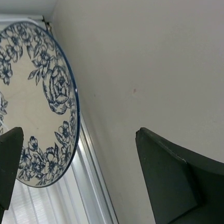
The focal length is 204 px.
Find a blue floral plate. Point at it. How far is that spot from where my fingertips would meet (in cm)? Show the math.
Where the fingertips would meet: pixel (79, 132), depth ≈ 14.9 cm
Blue floral plate: pixel (32, 105), depth ≈ 27.4 cm
Forward = object depth − fingertip depth = 27.4 − 14.9 = 12.5 cm
Right of the fingertips ≈ -6.5 cm
Down from the fingertips ≈ -1.8 cm
Straight-line distance = √(forward² + right² + down²) = √(12.5² + (-6.5)² + (-1.8)²) = 14.2 cm
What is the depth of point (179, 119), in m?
0.290
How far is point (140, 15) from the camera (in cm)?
30.7
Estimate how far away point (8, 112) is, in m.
0.315
